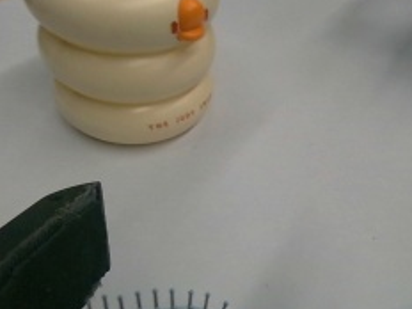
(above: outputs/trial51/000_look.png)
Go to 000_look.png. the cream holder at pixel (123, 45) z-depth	8.0 inches
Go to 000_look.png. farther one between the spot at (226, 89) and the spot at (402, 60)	the spot at (402, 60)
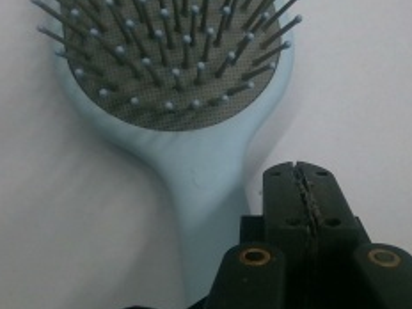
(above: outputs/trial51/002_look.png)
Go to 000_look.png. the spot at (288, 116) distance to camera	11.4 inches
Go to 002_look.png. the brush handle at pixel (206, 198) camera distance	3.8 inches
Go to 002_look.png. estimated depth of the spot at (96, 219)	4.7 inches
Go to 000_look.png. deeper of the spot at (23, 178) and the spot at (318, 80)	the spot at (318, 80)
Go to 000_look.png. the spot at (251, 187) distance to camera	9.4 inches
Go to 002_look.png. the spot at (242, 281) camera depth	2.5 inches
